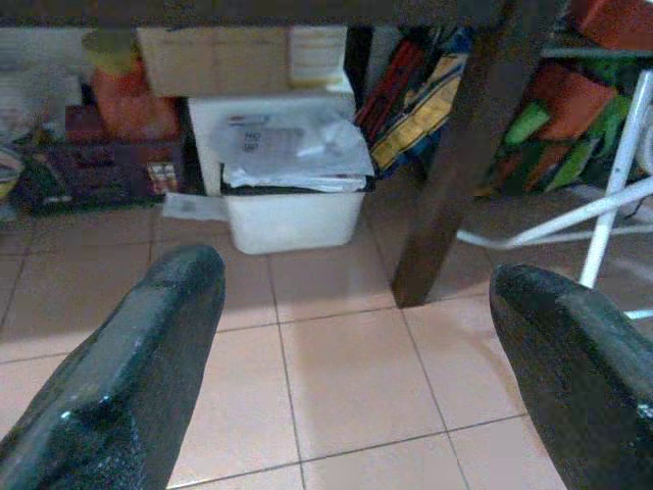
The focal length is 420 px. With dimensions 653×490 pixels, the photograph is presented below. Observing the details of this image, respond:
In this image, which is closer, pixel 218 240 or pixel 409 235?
pixel 409 235

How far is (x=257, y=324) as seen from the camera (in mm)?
889

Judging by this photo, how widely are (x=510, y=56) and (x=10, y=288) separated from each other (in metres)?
1.03

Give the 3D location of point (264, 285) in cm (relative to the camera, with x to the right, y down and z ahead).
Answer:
(-14.9, 9.4, 95.1)

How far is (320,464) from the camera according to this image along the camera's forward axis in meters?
0.73

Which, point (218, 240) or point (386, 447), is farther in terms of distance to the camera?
point (218, 240)

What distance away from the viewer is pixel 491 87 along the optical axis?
53.5 cm

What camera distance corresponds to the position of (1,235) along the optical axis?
0.97m

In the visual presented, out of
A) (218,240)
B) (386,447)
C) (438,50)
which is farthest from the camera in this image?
(218,240)

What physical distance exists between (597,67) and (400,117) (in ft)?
1.62

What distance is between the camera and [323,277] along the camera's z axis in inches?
38.60

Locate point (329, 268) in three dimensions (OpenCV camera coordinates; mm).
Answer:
(-3, 59, 995)

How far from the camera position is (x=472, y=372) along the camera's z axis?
86.3 cm

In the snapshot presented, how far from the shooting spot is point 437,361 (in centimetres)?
87.1

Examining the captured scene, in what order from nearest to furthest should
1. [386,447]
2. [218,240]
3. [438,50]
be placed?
[386,447] < [438,50] < [218,240]

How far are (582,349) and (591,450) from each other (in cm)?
1.6

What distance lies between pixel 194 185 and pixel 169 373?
1.10m

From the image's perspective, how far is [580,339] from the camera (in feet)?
0.22

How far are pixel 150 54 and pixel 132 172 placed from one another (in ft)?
0.99

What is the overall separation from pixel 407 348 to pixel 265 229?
1.327ft

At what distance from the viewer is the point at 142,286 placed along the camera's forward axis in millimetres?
75

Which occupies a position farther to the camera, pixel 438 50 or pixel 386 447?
pixel 438 50

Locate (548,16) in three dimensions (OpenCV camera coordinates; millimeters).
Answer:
(248, -258, 470)
